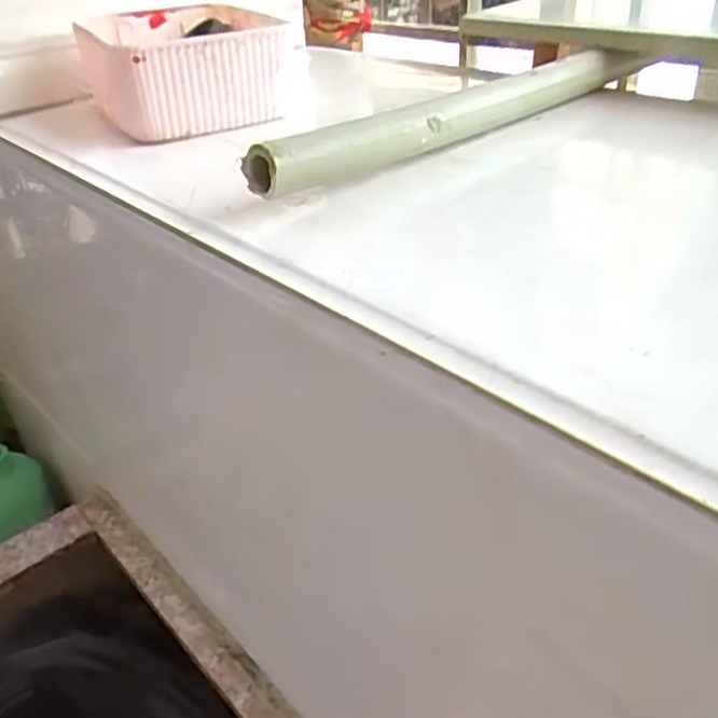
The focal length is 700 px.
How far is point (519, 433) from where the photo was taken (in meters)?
0.168

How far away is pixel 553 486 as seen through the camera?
0.168 metres

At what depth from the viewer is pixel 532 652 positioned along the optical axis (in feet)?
0.651

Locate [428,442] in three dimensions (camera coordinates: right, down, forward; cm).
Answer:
(2.0, 2.4, 20.2)

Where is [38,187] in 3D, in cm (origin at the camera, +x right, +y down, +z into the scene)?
(-36.9, -19.8, 80.2)

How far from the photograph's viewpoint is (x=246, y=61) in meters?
0.336

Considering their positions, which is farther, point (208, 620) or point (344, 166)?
point (208, 620)

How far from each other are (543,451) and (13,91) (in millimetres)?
376

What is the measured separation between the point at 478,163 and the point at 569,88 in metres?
0.081

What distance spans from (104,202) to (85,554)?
0.374m

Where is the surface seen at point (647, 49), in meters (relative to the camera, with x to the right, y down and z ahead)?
(0.150, -0.162, 0.363)

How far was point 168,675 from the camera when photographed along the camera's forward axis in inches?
19.63

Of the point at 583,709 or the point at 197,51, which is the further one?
the point at 197,51

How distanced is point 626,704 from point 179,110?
30.8 centimetres

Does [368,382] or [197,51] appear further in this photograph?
[197,51]

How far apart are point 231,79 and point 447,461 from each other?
0.230 m

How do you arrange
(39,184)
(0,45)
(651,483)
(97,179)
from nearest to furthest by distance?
(651,483) → (97,179) → (0,45) → (39,184)

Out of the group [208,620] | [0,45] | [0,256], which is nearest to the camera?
[0,45]

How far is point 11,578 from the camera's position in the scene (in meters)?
0.506

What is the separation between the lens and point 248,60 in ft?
1.104

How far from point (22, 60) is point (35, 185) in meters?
0.460

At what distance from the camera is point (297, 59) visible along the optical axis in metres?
0.544

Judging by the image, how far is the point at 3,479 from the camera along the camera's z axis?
0.652 m
